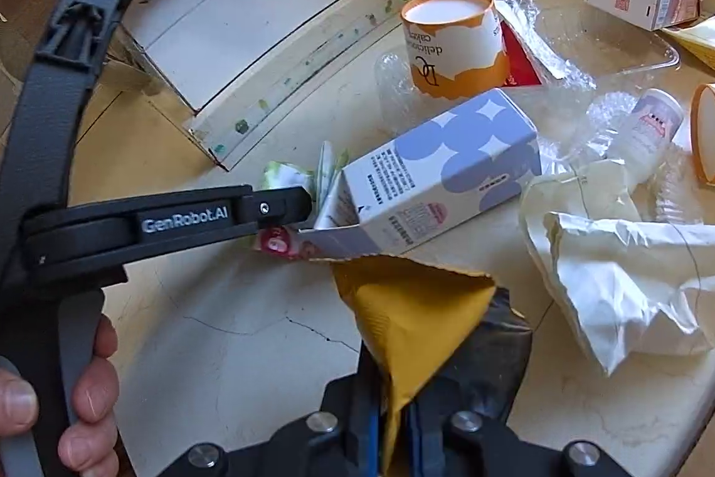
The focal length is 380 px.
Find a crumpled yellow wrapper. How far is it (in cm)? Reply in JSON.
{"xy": [419, 315], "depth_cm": 9.6}
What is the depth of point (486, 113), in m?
0.16
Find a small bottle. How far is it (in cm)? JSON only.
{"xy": [650, 122], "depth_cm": 13.8}
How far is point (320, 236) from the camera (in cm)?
17.6
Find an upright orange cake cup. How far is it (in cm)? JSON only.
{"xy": [452, 45], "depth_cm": 16.4}
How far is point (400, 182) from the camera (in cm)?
15.7
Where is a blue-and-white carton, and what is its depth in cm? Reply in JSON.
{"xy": [439, 177], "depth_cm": 15.1}
